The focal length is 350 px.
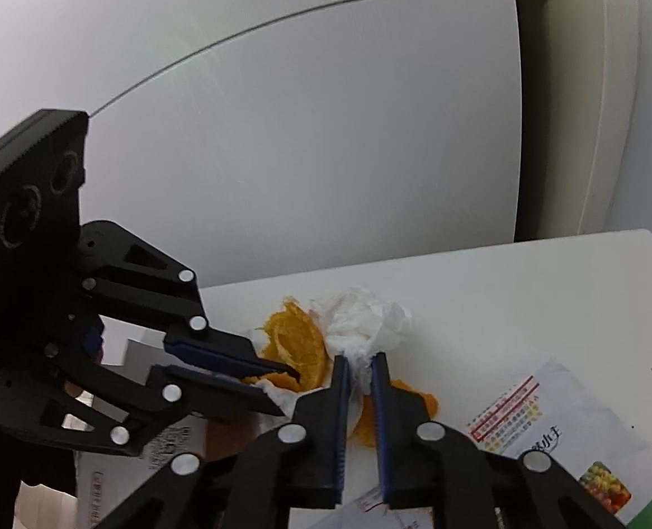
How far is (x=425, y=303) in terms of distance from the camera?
16.6cm

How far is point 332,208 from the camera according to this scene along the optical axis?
32.8cm

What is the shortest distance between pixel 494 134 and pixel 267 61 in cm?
19.4

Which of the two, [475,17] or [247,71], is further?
[247,71]

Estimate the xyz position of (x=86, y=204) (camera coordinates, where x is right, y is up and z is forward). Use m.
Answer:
(-0.287, 0.076, 0.331)

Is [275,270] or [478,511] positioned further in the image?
[275,270]

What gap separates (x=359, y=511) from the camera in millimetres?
106

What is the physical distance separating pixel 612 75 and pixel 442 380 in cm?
24.2

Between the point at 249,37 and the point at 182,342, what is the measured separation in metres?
0.216

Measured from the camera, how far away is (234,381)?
0.437ft

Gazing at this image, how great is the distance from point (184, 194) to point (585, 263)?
0.342 m

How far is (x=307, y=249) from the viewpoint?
0.372 m

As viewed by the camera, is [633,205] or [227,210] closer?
[633,205]

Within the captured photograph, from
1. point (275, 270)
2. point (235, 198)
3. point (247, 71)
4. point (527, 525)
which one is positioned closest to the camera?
point (527, 525)

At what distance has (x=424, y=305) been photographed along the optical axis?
16.5 cm

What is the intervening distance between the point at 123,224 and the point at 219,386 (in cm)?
31.8

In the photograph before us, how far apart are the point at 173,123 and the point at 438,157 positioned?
0.237 metres

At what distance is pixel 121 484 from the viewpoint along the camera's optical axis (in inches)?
5.56

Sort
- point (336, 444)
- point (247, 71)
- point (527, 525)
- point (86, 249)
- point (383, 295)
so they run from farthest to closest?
point (247, 71) > point (383, 295) > point (86, 249) > point (336, 444) > point (527, 525)

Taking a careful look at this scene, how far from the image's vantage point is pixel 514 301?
148 mm

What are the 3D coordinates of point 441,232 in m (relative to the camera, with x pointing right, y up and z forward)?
(0.119, 0.034, 0.339)

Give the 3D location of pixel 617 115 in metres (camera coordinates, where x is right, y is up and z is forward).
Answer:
(0.215, 0.119, 0.169)

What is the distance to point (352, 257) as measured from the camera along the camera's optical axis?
0.377m
